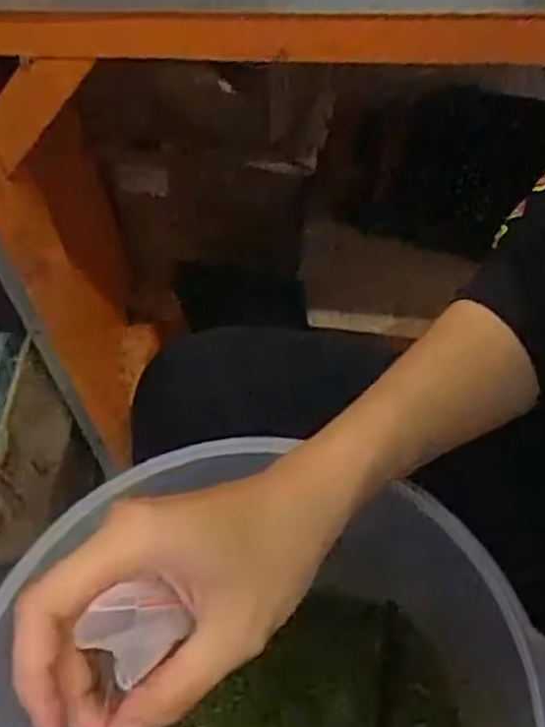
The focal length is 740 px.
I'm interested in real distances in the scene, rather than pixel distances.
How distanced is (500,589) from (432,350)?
4.53 inches

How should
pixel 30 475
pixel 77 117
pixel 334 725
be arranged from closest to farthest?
pixel 334 725 → pixel 77 117 → pixel 30 475

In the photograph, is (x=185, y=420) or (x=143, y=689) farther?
(x=185, y=420)

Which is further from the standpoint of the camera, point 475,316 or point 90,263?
point 90,263

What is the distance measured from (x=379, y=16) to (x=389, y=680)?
40.5cm

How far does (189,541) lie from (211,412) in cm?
67.2

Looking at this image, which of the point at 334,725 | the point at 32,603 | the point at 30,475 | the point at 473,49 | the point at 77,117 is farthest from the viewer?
the point at 30,475

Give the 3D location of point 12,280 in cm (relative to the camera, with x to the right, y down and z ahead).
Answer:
(-24.9, -8.0, 70.4)

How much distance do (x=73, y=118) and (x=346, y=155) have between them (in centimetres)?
32.5

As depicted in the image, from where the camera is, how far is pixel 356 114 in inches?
29.24

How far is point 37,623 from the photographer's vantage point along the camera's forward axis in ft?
0.827

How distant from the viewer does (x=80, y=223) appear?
27.45 inches

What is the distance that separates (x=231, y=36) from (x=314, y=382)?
1.787 feet

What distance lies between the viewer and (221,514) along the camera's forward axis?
275 millimetres

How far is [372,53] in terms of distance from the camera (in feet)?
1.454

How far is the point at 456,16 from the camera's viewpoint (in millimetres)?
416

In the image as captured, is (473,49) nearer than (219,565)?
No

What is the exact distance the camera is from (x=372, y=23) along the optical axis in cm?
42.5

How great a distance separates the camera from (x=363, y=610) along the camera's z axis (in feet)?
1.621

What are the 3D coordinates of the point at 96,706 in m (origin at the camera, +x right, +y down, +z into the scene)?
(-0.061, 0.119, 0.266)

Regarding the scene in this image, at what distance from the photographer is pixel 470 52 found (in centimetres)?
43.5

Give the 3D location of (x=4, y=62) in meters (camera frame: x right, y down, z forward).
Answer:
(-0.184, -0.207, 0.496)

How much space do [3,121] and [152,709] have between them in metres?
0.442
